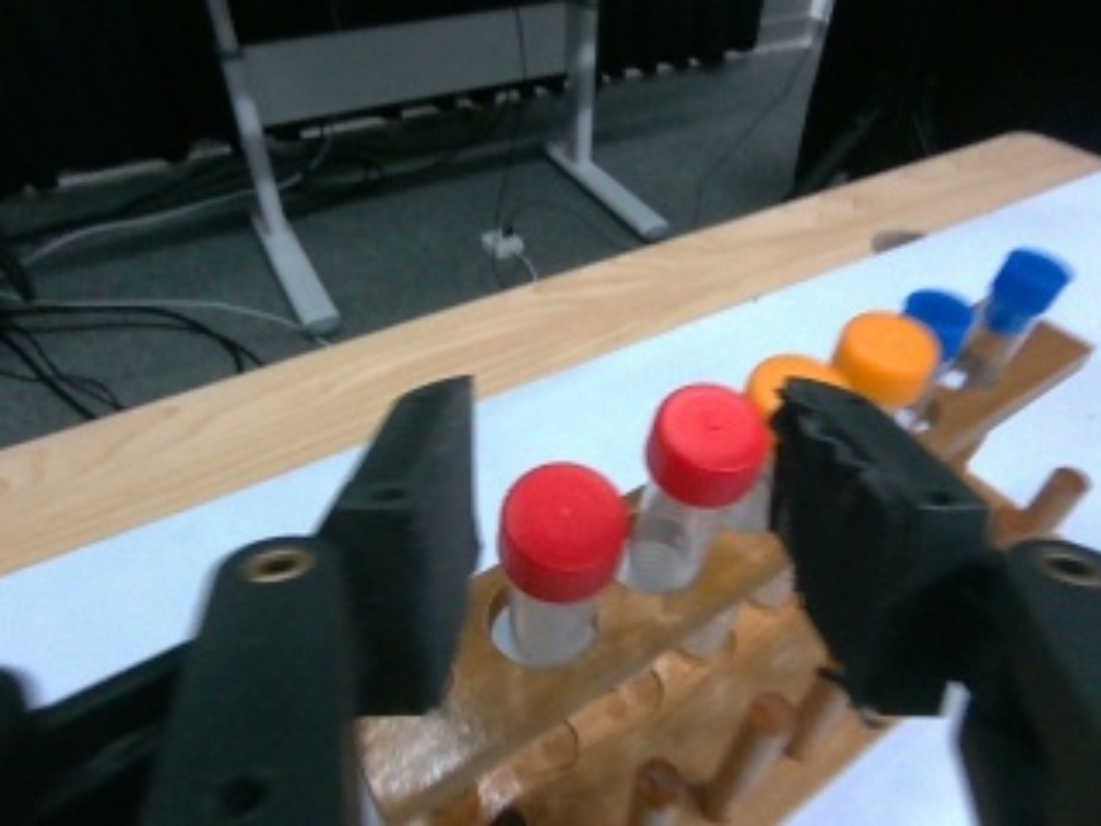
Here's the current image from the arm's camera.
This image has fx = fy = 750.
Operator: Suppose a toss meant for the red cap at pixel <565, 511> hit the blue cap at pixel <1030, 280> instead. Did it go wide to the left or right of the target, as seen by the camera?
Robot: right
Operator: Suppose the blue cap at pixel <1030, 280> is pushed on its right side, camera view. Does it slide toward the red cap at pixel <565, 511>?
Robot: yes
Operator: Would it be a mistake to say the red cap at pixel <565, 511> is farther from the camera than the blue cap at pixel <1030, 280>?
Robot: yes
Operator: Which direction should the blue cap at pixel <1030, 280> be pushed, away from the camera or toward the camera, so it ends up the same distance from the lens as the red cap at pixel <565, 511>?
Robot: toward the camera
